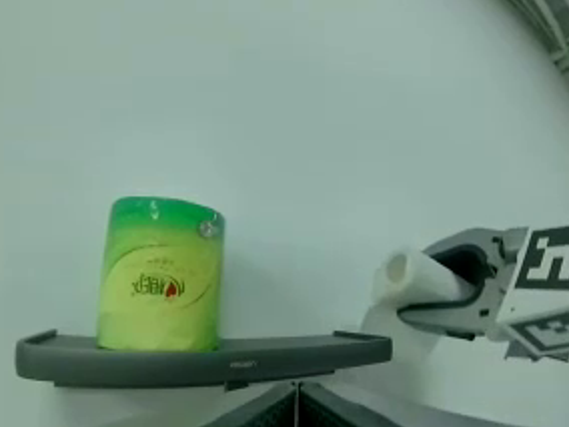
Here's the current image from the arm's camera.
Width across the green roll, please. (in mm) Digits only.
80
